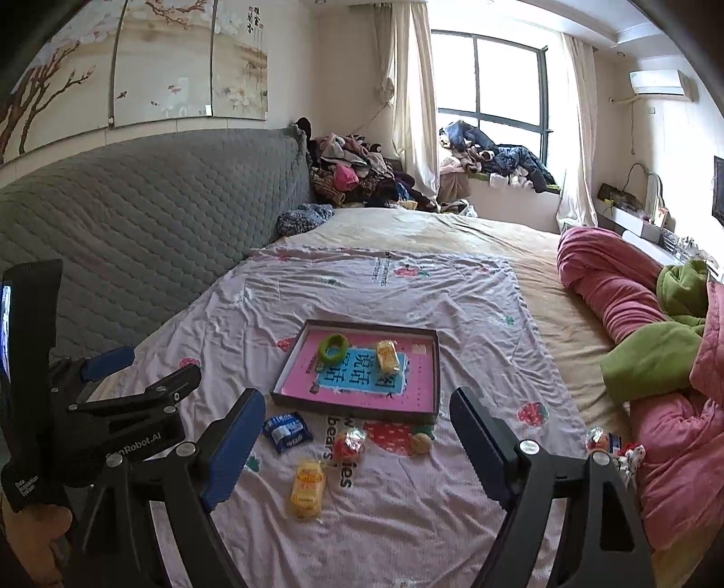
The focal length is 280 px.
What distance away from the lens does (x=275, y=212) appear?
1.337 m

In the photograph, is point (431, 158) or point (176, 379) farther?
point (431, 158)

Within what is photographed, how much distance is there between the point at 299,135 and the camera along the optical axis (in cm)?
159.2

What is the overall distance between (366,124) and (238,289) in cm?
227.8

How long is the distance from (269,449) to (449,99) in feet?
12.162

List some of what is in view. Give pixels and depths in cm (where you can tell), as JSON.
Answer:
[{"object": "blue packet", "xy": [286, 429], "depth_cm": 42.1}, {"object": "dark-rimmed tray", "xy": [435, 362], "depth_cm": 55.5}, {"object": "green ring", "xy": [333, 347]}, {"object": "yellow snack packet", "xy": [388, 357], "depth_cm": 55.1}]

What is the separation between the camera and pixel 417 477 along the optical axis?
356mm

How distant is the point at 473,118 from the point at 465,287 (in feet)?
9.977

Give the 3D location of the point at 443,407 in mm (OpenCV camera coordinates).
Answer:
(154, 169, 477)

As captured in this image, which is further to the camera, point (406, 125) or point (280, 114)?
point (406, 125)

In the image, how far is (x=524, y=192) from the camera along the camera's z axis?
2.315 m

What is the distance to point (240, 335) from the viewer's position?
65.5 centimetres

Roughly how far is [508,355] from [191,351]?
0.751m

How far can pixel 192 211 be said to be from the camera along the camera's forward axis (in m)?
0.813

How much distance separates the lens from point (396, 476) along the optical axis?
35.9cm

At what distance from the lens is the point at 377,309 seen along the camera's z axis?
71.8 cm

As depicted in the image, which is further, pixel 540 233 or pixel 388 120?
pixel 388 120

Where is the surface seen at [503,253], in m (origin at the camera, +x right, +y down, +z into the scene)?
(0.640, -0.281, 1.096)
